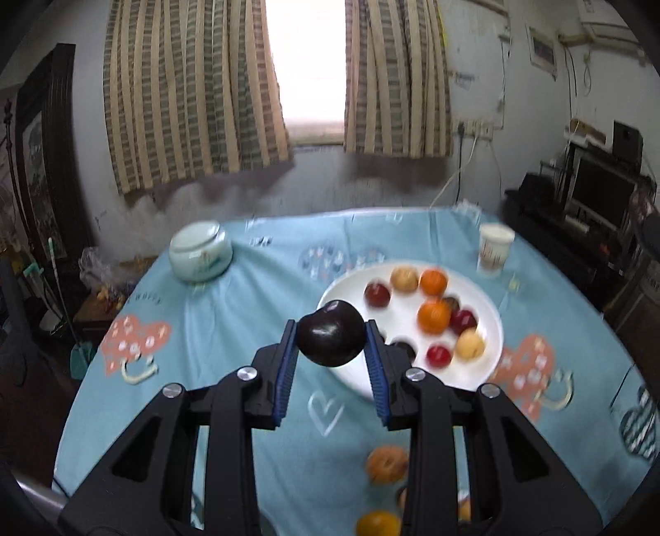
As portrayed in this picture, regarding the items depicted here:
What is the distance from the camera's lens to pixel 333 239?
0.542m

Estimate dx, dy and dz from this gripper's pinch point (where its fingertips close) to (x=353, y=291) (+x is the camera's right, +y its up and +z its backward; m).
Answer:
(0.036, -0.012, -0.255)

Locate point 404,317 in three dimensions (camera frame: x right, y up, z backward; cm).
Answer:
(10.9, -8.2, -35.3)

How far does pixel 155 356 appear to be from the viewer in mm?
295

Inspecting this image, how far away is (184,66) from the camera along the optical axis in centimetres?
63.8

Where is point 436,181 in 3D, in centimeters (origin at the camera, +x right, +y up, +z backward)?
(50.9, 38.0, -109.4)

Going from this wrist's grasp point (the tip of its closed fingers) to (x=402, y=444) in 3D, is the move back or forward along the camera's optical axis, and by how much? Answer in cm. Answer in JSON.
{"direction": "forward", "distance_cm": 7.1}

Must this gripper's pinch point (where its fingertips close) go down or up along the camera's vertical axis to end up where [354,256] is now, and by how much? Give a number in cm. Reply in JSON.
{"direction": "up", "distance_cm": 4.5}

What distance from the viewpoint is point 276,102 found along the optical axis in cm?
81.8

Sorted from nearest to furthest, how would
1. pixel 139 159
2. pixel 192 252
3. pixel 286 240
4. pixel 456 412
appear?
1. pixel 456 412
2. pixel 192 252
3. pixel 286 240
4. pixel 139 159

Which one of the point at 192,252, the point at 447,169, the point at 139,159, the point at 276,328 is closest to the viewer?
the point at 276,328

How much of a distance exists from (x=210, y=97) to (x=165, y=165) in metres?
0.367

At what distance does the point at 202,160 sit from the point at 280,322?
803 millimetres

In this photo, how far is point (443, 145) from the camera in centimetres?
87.9

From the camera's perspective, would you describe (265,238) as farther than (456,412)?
Yes

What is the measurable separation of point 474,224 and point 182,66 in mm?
1188

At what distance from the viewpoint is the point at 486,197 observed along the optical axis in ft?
3.719

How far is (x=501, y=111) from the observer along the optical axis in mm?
894

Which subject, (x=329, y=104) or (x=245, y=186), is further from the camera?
(x=245, y=186)

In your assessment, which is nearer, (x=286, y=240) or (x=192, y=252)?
(x=192, y=252)

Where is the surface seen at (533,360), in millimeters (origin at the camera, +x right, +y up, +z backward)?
(286, -140, -249)

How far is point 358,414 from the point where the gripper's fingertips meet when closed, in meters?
0.171

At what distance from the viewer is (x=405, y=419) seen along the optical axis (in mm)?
64

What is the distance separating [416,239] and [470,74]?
0.987 metres

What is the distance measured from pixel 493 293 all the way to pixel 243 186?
3.345ft

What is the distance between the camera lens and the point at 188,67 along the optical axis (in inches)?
25.27

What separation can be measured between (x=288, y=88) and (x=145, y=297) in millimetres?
912
